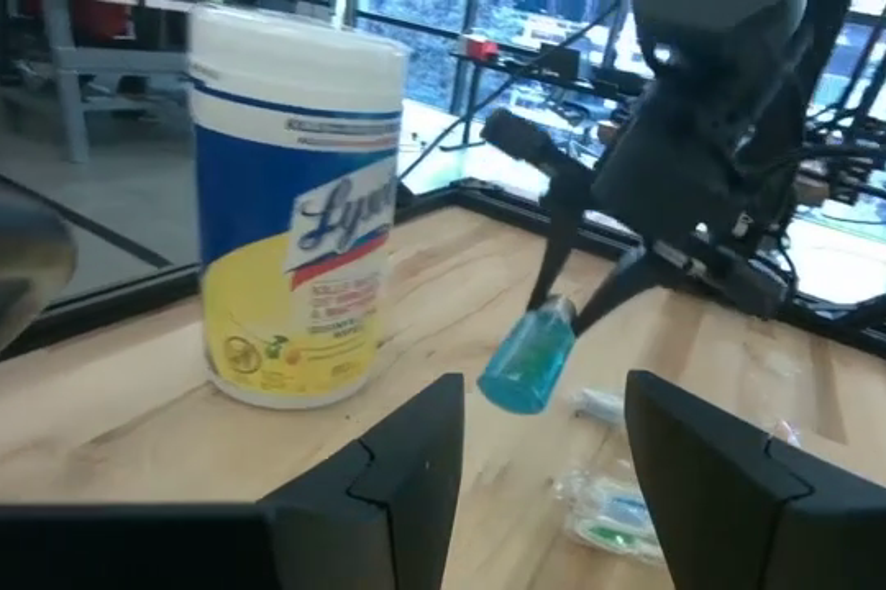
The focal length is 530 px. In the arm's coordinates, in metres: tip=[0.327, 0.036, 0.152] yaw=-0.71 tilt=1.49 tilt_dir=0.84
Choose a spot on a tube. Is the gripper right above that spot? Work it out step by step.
Tube: at (525, 359)
Spot straight below the gripper: below the image
Offset right in the image ≈ 0.018 m
Offset up in the image ≈ 0.140 m
Image right, in the arm's axes = (cos(yaw), sin(yaw)) = (cos(-0.71), sin(-0.71)) = (0.758, -0.652)
Image up, in the arm's axes = (-sin(yaw), cos(yaw)) = (0.652, 0.758)
Move = offset right × image right + offset up × image up = 0.018 × (0.758, -0.652) + 0.140 × (0.652, 0.758) = (0.105, 0.094) m
Target = tip + move = (0.327, 0.036) + (0.105, 0.094) = (0.432, 0.130) m
Length of the move = √(0.105² + 0.094²) = 0.141 m
Lined up (within 0.02 m)? 0.141 ≥ 0.02, so no
